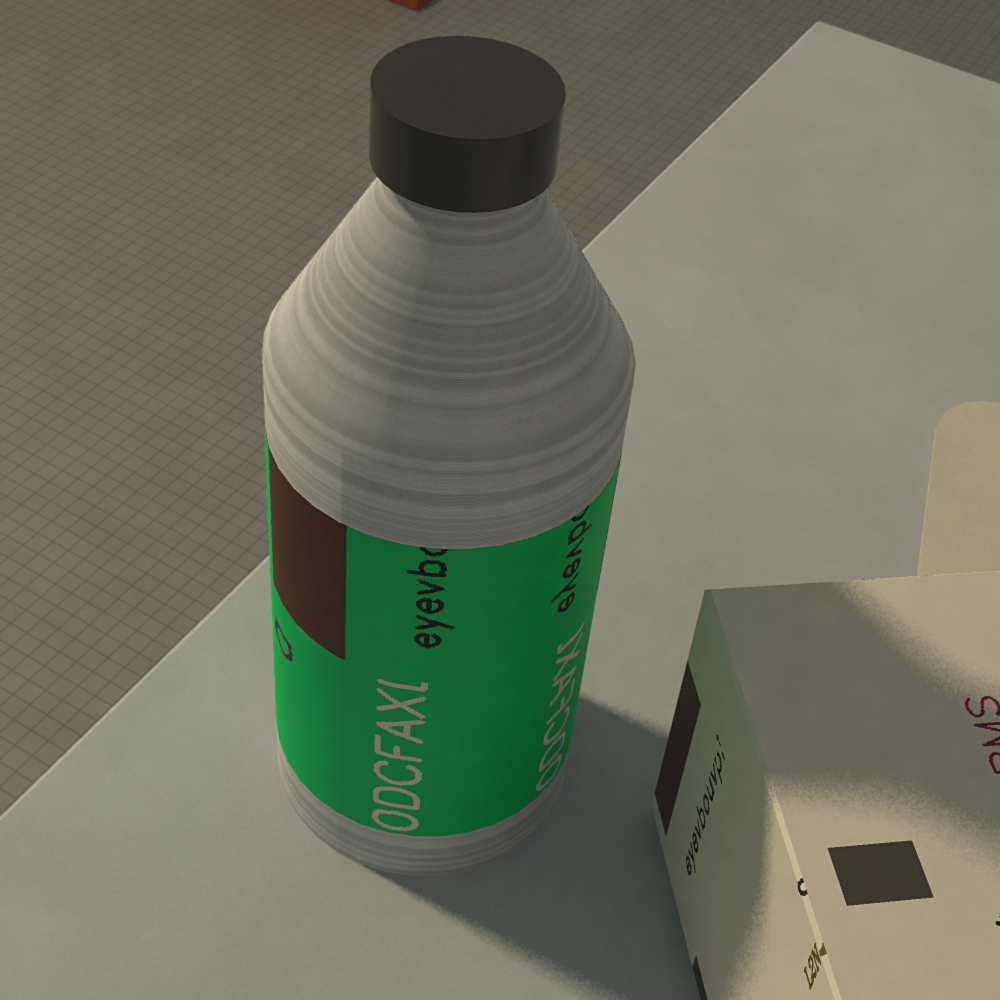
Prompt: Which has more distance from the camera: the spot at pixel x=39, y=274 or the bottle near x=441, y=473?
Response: spot at pixel x=39, y=274

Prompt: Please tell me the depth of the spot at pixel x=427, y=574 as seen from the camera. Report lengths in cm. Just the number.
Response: 28

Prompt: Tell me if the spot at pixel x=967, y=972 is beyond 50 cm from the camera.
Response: Nope

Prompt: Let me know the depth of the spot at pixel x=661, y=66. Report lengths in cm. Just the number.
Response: 224

